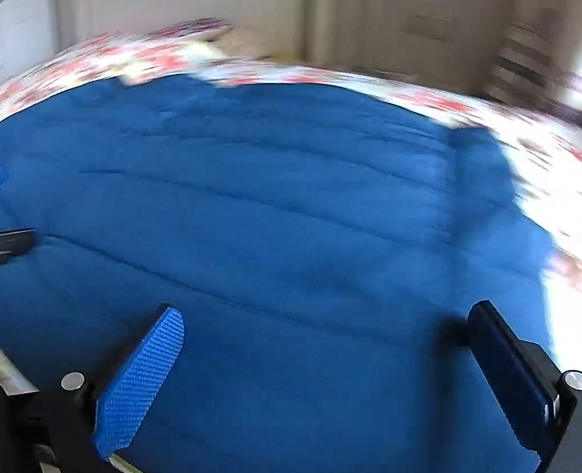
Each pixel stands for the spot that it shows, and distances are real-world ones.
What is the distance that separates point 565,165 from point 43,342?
0.528 m

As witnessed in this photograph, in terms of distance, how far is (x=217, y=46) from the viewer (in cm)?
105.6

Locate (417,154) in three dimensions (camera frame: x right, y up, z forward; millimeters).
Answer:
(83, 53, 214)

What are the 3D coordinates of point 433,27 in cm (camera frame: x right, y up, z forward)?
(50.2, 75.3, 101.7)

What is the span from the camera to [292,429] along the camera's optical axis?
0.316 ft

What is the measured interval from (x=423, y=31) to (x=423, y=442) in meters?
1.321

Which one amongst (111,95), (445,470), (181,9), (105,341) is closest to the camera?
(445,470)

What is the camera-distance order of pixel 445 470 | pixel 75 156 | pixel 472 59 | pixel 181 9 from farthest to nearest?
pixel 181 9
pixel 472 59
pixel 75 156
pixel 445 470

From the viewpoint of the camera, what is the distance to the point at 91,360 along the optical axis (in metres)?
0.109

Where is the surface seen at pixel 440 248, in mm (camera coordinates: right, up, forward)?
(68, -6, 150)

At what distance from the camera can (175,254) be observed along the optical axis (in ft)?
0.488

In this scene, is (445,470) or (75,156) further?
(75,156)

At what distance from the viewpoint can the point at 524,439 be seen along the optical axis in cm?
6.2

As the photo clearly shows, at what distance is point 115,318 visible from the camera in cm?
12.3

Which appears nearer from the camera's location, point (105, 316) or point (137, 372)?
point (137, 372)

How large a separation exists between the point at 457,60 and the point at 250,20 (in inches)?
33.14

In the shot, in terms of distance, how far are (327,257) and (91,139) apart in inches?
8.52

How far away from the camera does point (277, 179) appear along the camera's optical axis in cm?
18.7

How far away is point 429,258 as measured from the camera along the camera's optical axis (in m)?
0.146

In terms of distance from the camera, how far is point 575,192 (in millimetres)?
290

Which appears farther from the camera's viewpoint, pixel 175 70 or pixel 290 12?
pixel 290 12

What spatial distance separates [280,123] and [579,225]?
0.929ft

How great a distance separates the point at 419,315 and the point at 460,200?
0.292ft
